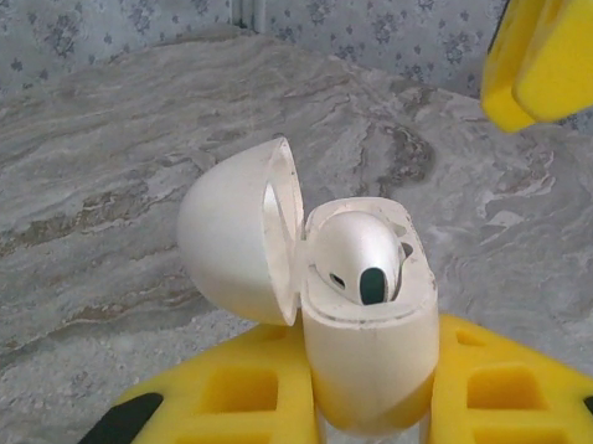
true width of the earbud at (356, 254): 0.6 inches.
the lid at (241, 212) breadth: 0.7 inches.
